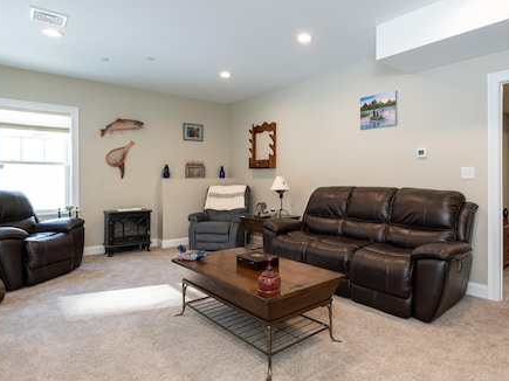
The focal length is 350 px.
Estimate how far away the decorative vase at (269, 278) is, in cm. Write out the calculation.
Edges: (269, 262), (269, 294)
Physical span ≈ 19.8 cm
Apparent span = 294 - 262 = 32 px
Depth = focal length · physical span / apparent span = 350 · 19.8 / 32 = 216.6 cm
